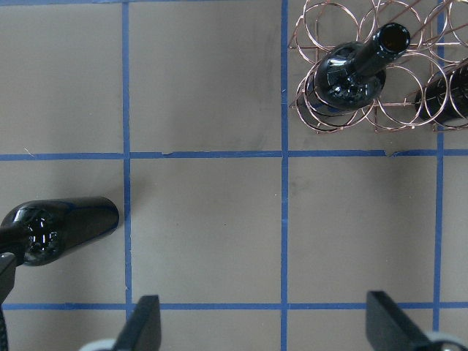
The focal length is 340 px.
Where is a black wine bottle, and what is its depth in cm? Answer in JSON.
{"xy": [39, 229], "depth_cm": 35.1}
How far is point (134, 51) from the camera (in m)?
0.52
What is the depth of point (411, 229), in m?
0.52
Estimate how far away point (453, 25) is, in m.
0.51
